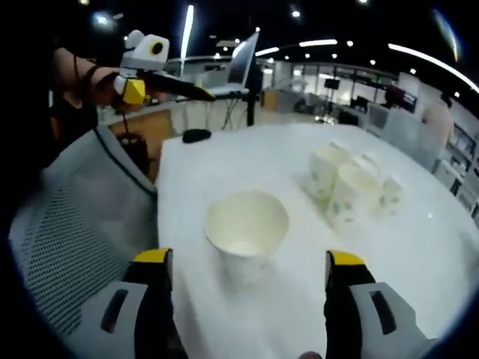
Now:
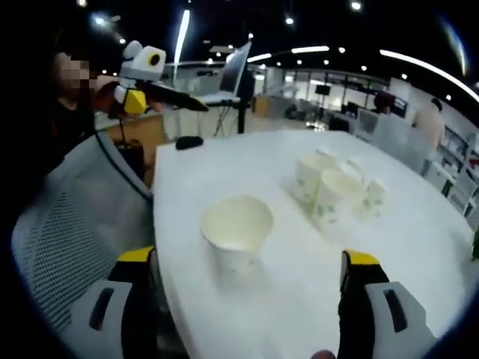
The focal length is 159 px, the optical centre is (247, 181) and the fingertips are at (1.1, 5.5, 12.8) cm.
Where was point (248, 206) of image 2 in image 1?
[257, 202]
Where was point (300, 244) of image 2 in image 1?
[315, 243]
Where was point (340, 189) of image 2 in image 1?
[358, 185]
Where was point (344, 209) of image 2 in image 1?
[362, 207]
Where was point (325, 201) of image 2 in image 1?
[341, 198]
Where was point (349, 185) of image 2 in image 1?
[367, 180]
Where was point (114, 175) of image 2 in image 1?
[114, 169]
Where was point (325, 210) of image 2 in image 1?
[342, 207]
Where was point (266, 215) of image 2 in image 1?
[278, 211]
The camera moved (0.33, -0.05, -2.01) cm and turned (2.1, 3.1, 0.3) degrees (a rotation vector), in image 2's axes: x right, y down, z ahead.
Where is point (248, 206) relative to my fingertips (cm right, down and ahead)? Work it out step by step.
Same point in image 1: (257, 202)
Lens distortion: small
Corrected for the turn = (257, 202) rotated by (-2.1, -3.1, -0.3) degrees = (249, 208)
Disparity in y = 208 - 206 = 2 px, too small to triangulate
Estimated depth ~ 15.8 cm
Right of the camera = (x - centre x) * depth / focal length = (248 - 247) * 15.8 / 159 = 0.1 cm
Down from the camera = (y - centre y) * depth / focal length = (206 - 181) * 15.8 / 159 = 2.5 cm
From the fingertips = (right, down, depth) - fingertips = (0.1, 2.5, 15.8) - (1.1, 5.5, 12.8) = (-1.0, -3.0, 3.0) cm
If I closed now, would that point be between the fingertips? no
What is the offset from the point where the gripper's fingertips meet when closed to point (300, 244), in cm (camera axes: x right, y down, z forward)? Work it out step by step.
Same point in image 1: (315, 243)
Lens distortion: too large to triangulate
Estimated depth ~ 21.2 cm
Right of the camera ~ 7.8 cm
Down from the camera ~ 9.2 cm
From the fingertips = (right, down, depth) - fingertips = (7.8, 9.2, 21.2) - (1.1, 5.5, 12.8) = (6.7, 3.7, 8.4) cm
If I closed now, would that point be between the fingertips? no
